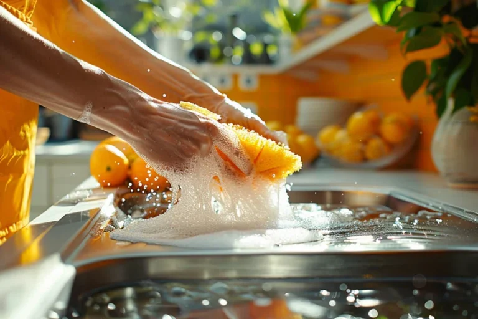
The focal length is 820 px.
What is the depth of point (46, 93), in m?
1.056
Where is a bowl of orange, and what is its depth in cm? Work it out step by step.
Location: (369, 140)
Edges: (322, 149), (417, 130)
Size in the image = sqrt((417 - 322)^2 + (149 - 130)^2) = 97 px
Real size ≈ 21.4 cm
Distance = focal length * real size / size in the image = 820 * 21.4 / 97 = 180.9 cm
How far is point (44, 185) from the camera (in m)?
2.161
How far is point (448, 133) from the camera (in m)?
1.450
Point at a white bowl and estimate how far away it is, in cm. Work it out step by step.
Location: (381, 161)
Edges: (326, 162), (414, 144)
Size in the image = sqrt((414 - 326)^2 + (162 - 144)^2) = 90 px
Real size ≈ 19.4 cm
Distance = focal length * real size / size in the image = 820 * 19.4 / 90 = 176.8 cm
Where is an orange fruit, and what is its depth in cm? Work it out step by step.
Location: (109, 166)
Edges: (97, 146), (119, 184)
Size in the image = sqrt((119 - 97)^2 + (184 - 146)^2) = 44 px
Real size ≈ 7.8 cm
Distance = focal length * real size / size in the image = 820 * 7.8 / 44 = 145.4 cm
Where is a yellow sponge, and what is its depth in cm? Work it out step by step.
Location: (258, 149)
Edges: (181, 102), (297, 171)
Size in the image = sqrt((297 - 181)^2 + (171 - 102)^2) = 135 px
Real size ≈ 18.9 cm
Distance = focal length * real size / size in the image = 820 * 18.9 / 135 = 114.8 cm
